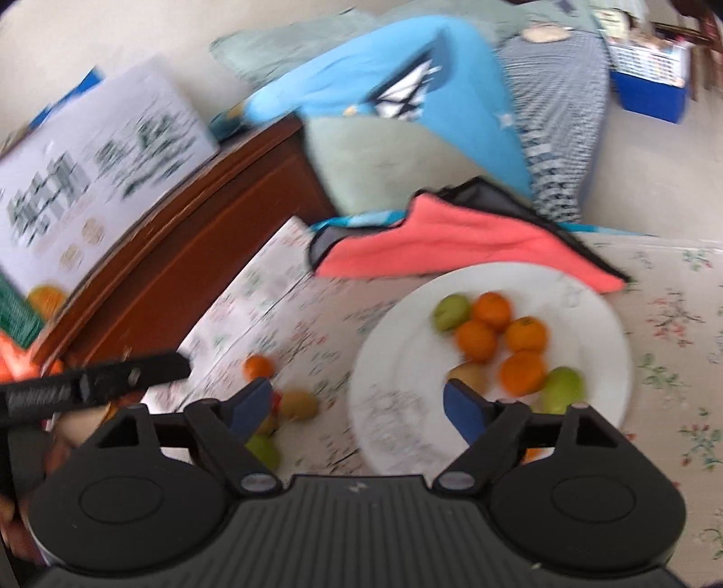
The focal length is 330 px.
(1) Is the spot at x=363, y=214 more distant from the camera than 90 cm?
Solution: Nope.
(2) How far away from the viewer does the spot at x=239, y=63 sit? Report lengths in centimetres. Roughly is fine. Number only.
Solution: 60
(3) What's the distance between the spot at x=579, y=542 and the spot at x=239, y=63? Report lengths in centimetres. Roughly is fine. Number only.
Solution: 87
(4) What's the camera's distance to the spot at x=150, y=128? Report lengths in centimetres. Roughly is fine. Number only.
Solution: 35
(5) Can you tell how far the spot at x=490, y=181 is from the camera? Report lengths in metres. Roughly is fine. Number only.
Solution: 0.33
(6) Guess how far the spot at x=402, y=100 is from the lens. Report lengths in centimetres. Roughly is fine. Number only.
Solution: 31
